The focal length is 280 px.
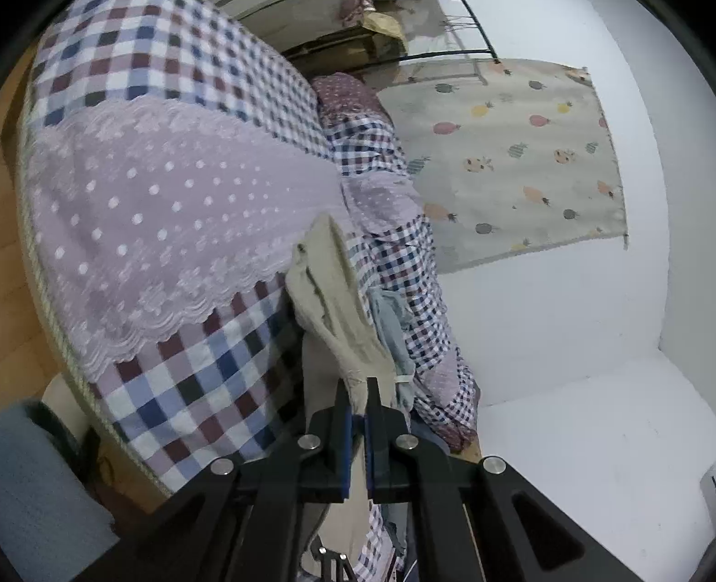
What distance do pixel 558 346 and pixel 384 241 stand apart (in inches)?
59.04

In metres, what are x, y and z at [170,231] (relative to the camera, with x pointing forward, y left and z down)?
(0.210, 0.169, -0.058)

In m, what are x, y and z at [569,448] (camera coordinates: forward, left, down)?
(1.135, -1.302, 0.923)

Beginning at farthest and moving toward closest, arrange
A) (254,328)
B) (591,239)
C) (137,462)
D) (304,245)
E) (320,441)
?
(591,239)
(304,245)
(254,328)
(137,462)
(320,441)

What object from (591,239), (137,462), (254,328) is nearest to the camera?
(137,462)

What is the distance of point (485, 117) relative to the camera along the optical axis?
1216 millimetres

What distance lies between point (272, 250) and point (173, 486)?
31.2 centimetres

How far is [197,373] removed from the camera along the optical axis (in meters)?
0.22

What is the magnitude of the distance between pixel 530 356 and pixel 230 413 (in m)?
1.91

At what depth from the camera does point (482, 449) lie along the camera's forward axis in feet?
4.67

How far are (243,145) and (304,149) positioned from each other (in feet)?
1.06

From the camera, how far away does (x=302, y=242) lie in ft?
1.63

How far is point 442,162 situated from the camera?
4.433ft

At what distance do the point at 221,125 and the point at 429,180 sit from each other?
51.27 inches

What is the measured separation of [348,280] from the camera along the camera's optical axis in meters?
0.72

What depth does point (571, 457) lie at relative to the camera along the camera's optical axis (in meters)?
1.07

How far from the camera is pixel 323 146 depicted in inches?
30.67

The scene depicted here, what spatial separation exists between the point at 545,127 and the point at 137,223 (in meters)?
1.84

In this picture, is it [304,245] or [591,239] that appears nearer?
[304,245]

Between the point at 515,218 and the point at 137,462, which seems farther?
the point at 515,218

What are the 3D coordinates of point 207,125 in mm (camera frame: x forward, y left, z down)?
(255, 176, -200)

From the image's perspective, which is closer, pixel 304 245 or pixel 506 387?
pixel 304 245

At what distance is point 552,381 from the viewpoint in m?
1.64
